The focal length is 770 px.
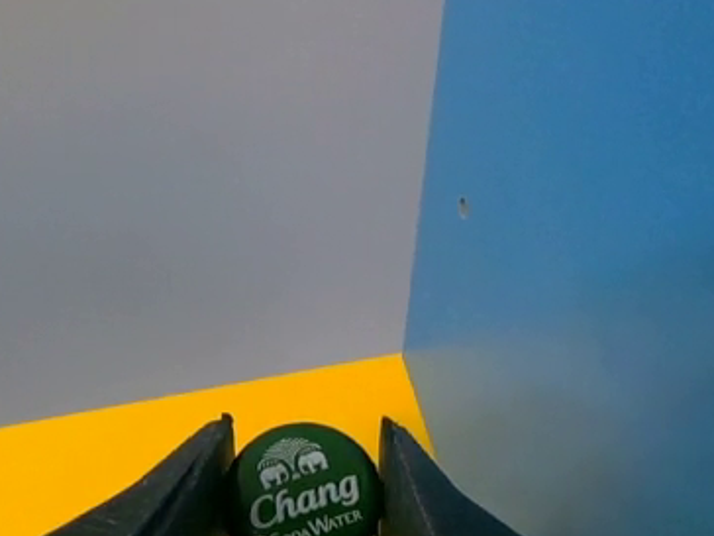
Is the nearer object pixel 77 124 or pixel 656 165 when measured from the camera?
pixel 656 165

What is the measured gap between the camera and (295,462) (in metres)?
0.123

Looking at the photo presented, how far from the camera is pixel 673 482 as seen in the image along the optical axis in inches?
5.62

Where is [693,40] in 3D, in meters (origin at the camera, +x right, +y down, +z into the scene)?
(0.051, -0.034, 0.121)

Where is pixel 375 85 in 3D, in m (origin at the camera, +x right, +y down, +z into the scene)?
(0.009, -0.089, 0.392)

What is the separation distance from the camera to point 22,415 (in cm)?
31.8

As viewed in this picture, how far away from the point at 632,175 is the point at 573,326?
44mm

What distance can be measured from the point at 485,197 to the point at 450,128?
0.034m

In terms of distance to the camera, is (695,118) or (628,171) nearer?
(695,118)

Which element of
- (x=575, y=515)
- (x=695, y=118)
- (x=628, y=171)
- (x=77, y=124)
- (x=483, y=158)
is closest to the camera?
(x=695, y=118)

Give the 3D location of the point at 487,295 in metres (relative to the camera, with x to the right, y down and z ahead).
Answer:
(0.038, 0.008, 0.229)

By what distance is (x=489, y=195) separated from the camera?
216 mm

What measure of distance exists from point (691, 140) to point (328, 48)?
26.7 cm

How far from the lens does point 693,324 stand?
0.130 m

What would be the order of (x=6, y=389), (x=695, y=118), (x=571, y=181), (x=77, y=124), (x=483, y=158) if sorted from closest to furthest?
(x=695, y=118)
(x=571, y=181)
(x=483, y=158)
(x=6, y=389)
(x=77, y=124)

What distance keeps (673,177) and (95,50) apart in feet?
0.936

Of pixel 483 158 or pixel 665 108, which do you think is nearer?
pixel 665 108

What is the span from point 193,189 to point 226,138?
0.038 m

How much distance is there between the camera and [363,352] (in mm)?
338

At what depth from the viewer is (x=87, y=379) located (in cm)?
32.5

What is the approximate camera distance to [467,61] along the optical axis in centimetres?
21.8

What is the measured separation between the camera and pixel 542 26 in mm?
168

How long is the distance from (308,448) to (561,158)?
0.086m
